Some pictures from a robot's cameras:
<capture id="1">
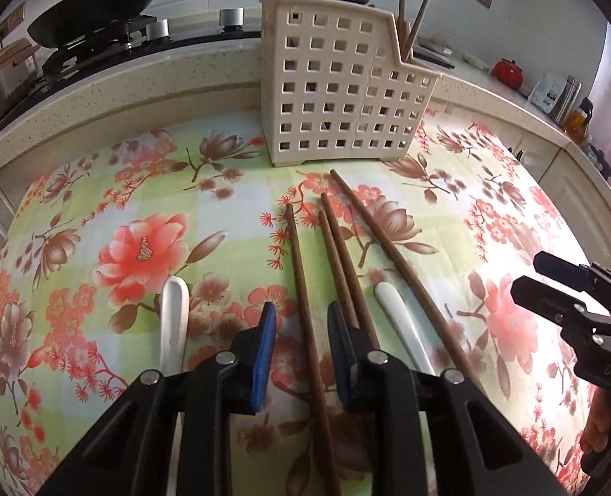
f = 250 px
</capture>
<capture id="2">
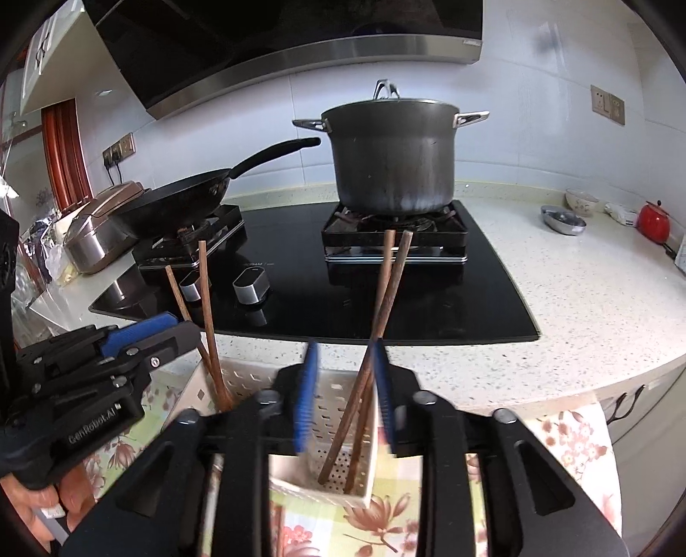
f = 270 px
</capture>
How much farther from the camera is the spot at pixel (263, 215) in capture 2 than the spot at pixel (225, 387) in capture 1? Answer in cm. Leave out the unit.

57.0

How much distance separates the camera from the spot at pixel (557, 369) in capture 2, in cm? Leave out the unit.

18.6

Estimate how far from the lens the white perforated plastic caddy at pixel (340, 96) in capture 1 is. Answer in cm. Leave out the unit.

17.0

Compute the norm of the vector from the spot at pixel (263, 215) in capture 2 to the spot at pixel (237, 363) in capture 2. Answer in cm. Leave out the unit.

51.0

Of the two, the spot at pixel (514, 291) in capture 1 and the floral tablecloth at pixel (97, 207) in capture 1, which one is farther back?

floral tablecloth at pixel (97, 207) in capture 1

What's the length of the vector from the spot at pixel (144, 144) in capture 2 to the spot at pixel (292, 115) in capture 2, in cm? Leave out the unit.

60.1

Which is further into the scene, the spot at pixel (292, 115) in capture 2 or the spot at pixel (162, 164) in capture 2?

spot at pixel (162, 164) in capture 2

